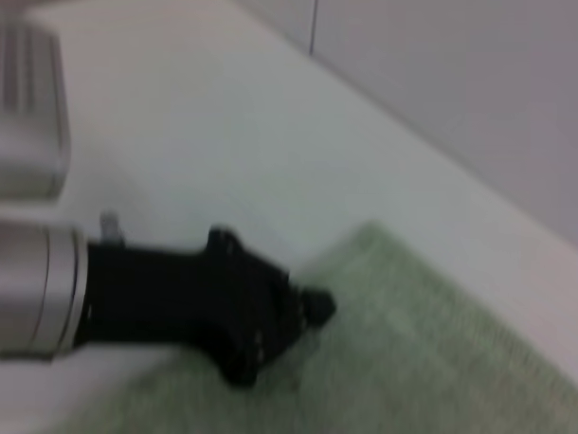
(1) What's the camera's distance to the spot at (370, 84) (centimetres)? Use a full sentence.
Solution: The image puts the spot at (370, 84) at a depth of 49.8 centimeters.
(2) Distance between the spot at (370, 84) and the towel seen at (427, 370) please
In centimetres, please. Use a full sentence.
Solution: The spot at (370, 84) and the towel seen at (427, 370) are 26.5 centimeters apart.
(3) What's the camera depth reading for the towel seen at (427, 370) (centimetres)? Use a full sentence.
Solution: The towel seen at (427, 370) appears at a camera distance of 32.5 centimeters.
(4) What distance is the spot at (70, 296) from the camera at (centimetres)? Use a full sentence.
Solution: The spot at (70, 296) has a depth from the camera of 23.4 centimeters.
(5) Is the distance from the camera to the spot at (361, 77) greater than the distance to the spot at (176, 173)? Yes or no?
Solution: Yes.
(6) between the spot at (450, 168) and the spot at (380, 411) which is further from camera
Use a full sentence.
Solution: Measured from the camera, the farther of the spot at (450, 168) and the spot at (380, 411) is the spot at (450, 168).
